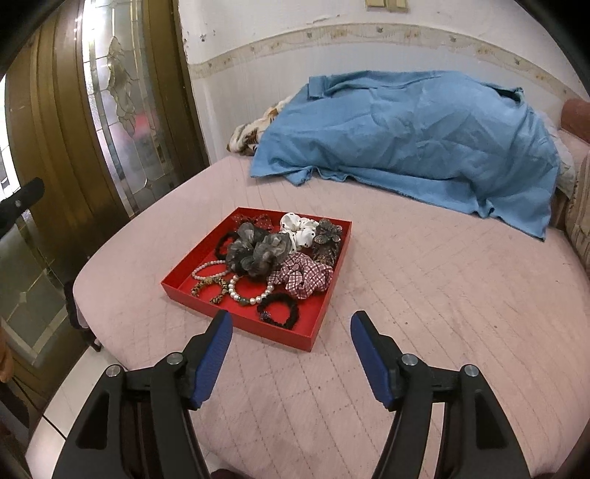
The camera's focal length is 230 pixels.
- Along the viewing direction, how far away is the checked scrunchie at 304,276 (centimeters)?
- 28.6 cm
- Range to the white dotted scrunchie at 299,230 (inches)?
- 14.4 in
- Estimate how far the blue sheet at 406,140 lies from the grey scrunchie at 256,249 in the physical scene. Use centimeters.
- 48.6 cm
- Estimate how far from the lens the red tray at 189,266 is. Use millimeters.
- 353 mm
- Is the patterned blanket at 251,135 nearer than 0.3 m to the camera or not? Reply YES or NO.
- NO
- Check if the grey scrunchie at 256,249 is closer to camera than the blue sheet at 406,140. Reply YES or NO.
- YES
